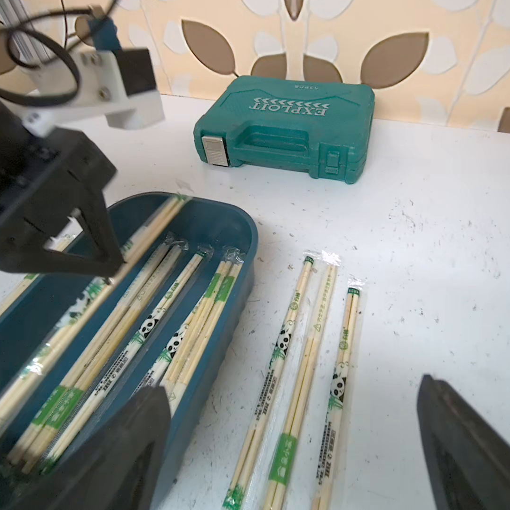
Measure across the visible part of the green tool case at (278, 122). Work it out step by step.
Real size ≈ 24.3 cm
Edge pixels: (205, 113), (368, 135)
Size in the image = √((368 − 205)² + (135 − 113)²) = 164 px
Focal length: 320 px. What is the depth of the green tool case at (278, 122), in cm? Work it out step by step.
Depth = focal length × real size / size in the image = 320 × 24.3 / 164 = 47.4 cm
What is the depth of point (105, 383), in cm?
26.2
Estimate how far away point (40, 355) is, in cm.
21.9
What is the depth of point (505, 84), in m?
0.496
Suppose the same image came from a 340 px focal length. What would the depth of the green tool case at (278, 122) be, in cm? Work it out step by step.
Depth = focal length × real size / size in the image = 340 × 24.3 / 164 = 50.4 cm
